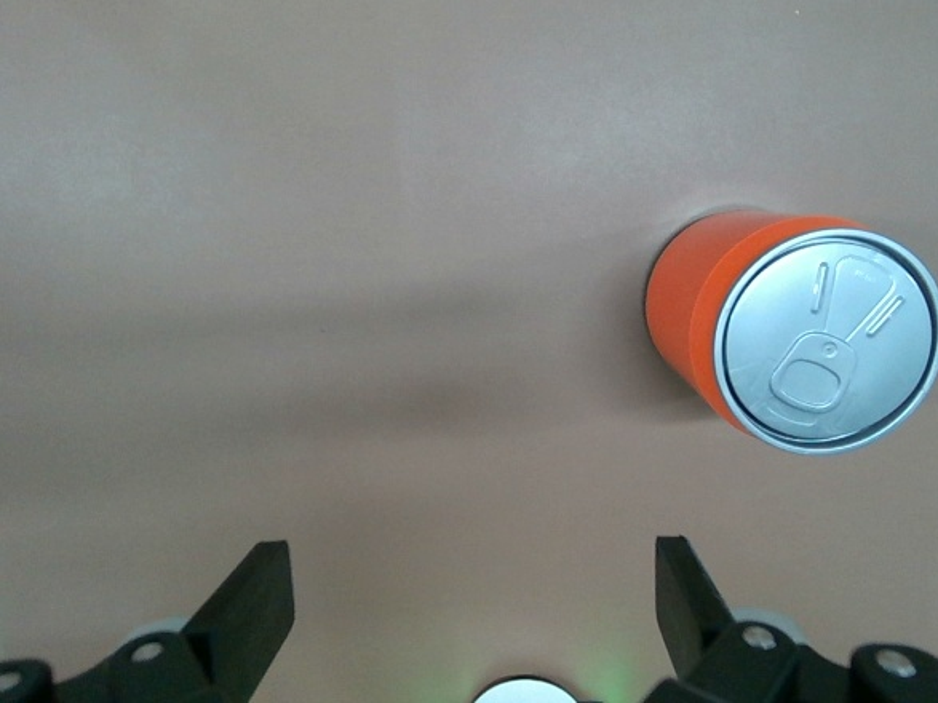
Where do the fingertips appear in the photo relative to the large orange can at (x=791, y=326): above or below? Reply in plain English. The fingertips appear below the large orange can at (x=791, y=326) in the photo.
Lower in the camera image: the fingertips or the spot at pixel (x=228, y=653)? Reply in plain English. The spot at pixel (x=228, y=653) is lower in the camera image.
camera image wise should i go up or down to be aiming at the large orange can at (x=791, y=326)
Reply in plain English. Move the hand up.
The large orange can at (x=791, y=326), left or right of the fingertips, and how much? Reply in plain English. Approximately 8.3 inches to the right.
